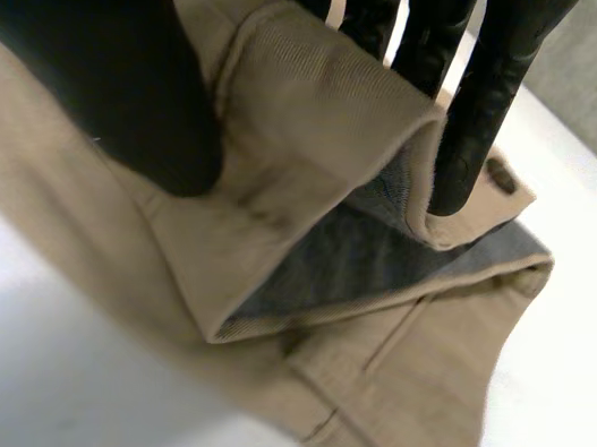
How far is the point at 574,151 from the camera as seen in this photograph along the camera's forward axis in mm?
505

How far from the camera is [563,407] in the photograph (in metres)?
0.19

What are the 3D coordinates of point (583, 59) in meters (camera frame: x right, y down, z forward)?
(0.362, -0.208, 0.544)

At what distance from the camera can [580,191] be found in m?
0.40

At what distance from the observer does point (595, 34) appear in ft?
1.75

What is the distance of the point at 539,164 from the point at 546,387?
25.4 cm

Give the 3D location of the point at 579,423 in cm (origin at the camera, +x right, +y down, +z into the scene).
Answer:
(11.9, 8.5, 18.9)

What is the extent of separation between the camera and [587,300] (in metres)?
0.27

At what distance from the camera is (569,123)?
57.0cm

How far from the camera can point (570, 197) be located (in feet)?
1.23

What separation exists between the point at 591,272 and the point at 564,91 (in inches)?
14.61

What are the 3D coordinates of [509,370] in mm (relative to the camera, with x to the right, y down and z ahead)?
(88, 62, 187)

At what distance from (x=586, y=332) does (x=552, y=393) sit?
6.8 cm

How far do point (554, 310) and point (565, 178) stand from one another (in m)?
0.22

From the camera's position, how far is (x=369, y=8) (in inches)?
5.13

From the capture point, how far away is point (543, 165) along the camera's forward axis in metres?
0.39
